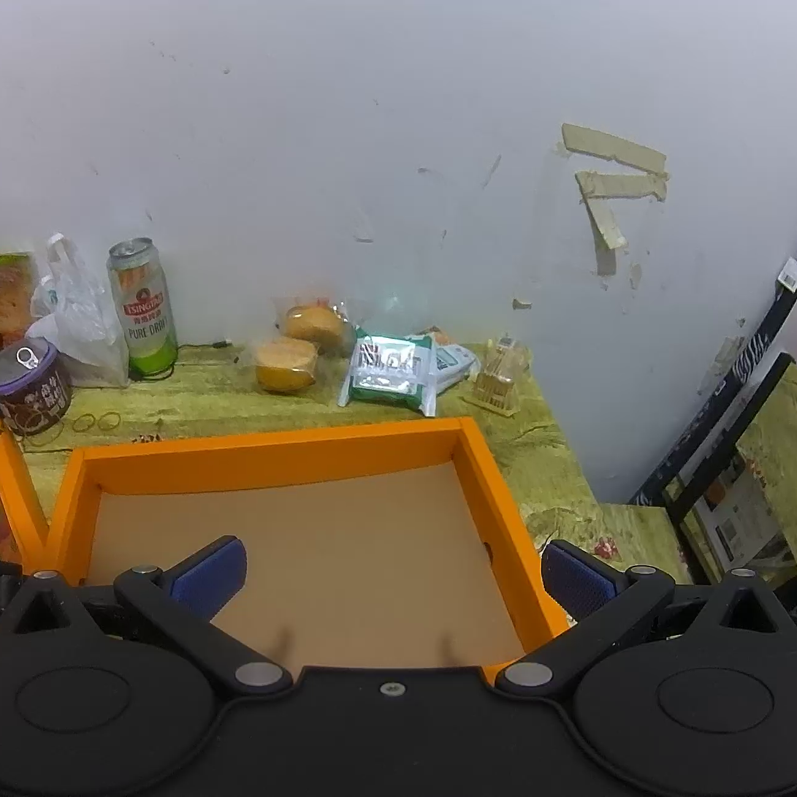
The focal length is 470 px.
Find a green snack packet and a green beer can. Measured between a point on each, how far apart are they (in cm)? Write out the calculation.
Green snack packet: pixel (392, 371), depth ~ 49.5 cm
Green beer can: pixel (144, 307), depth ~ 46.8 cm
Difference across the image ~ 29.4 cm
Depth difference = 49.5 - 46.8 = 2.7 cm
Distance = sqrt(difference across the image**2 + depth difference**2) = sqrt(29.4**2 + 2.7**2) = 29.5 cm
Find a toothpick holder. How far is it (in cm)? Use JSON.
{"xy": [499, 381], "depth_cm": 50.0}
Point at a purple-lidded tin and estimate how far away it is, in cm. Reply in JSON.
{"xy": [30, 387], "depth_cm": 40.6}
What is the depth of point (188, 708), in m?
0.047
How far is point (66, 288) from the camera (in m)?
0.403
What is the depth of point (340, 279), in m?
0.543
